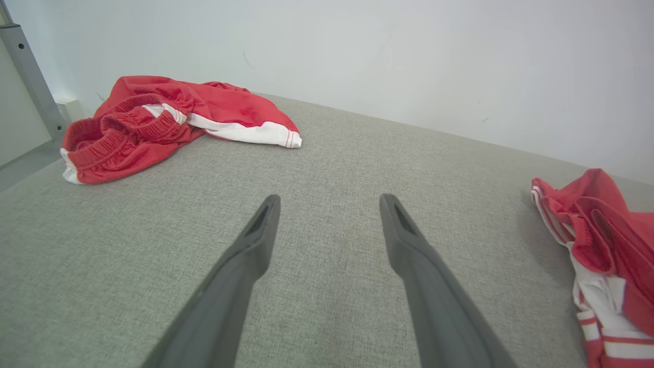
Q1. Could you estimate how far point <52, 199> is from the camera?
A1. 7.8 inches

Q2. So how far away from us is point <176, 97> in this picture?
A2. 11.3 inches

Q3. What's the 3D distance point <176, 97> to point <353, 161>?
A3. 8.7 inches

Q4. Which one is less deep in the scene, point <152, 82> or point <545, 249>?
A4. point <545, 249>

Q5. Compute the depth of point <353, 161> in camera coordinates.
A5. 11.2 inches

Q6. Camera-to-point <99, 305> range?
A6. 5.8 inches

Q7. Report the point-to-point distance between point <99, 305> and point <230, 146>.
A7. 7.2 inches

Q8. What's the depth to point <230, 146>?
A8. 11.0 inches

